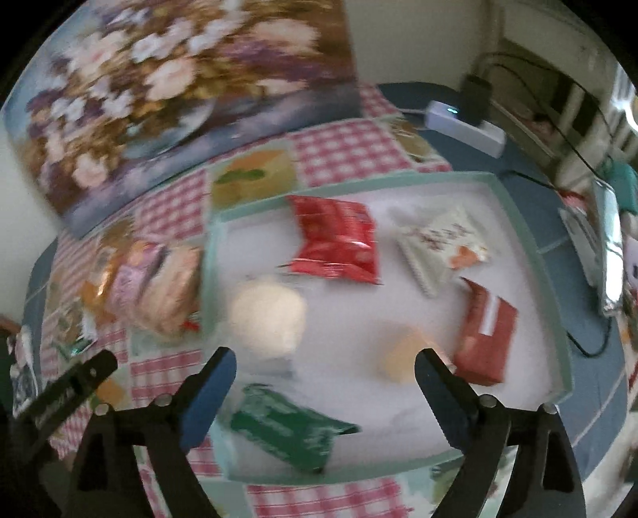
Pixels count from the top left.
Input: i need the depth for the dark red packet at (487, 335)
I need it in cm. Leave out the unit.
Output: 14.2
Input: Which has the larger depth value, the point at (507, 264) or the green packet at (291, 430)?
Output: point at (507, 264)
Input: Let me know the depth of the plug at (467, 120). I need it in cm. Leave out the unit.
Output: 23.0
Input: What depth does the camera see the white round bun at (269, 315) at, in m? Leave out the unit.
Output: 0.157
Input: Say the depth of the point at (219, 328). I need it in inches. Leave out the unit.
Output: 6.1
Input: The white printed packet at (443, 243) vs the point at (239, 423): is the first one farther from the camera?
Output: Yes
